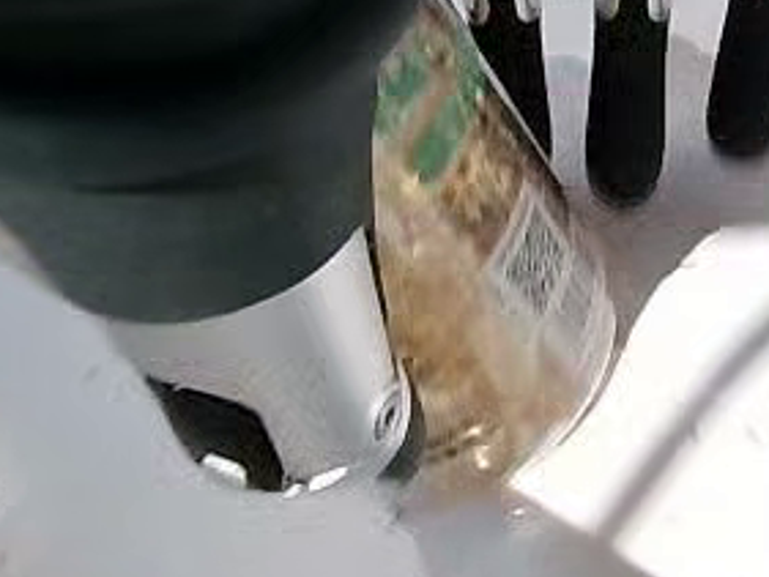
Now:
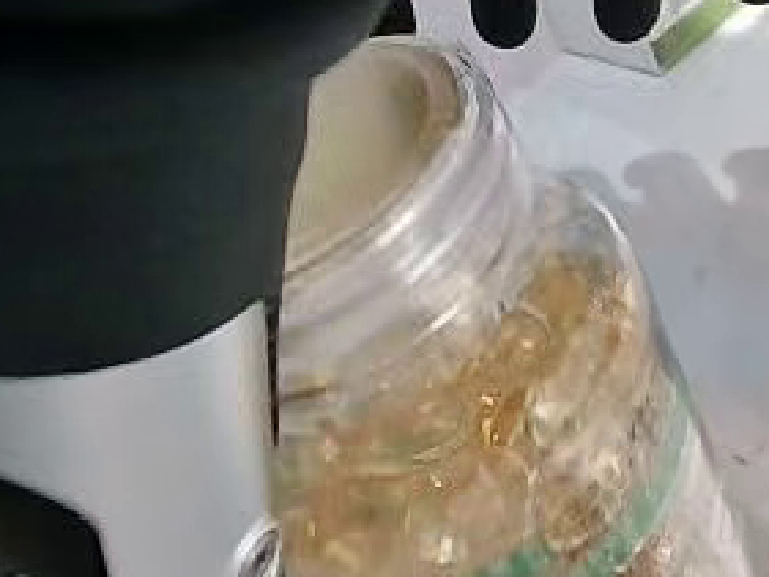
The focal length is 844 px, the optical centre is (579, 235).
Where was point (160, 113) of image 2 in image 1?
on the gripper
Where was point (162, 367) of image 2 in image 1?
on the gripper
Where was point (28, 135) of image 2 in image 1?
on the gripper
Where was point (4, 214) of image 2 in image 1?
on the gripper
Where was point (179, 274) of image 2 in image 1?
on the gripper
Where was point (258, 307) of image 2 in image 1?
on the gripper
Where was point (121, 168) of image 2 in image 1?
on the gripper
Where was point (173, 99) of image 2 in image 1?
on the gripper
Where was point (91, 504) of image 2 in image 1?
on the gripper
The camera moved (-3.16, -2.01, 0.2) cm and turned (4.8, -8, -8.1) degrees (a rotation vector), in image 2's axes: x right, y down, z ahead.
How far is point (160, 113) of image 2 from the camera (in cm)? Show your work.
Match in image 1: it moves with the camera, so can't triangulate
Depth ≈ 4.8 cm
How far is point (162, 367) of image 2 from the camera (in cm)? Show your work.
Match in image 1: it moves with the camera, so can't triangulate
Depth ≈ 5.7 cm
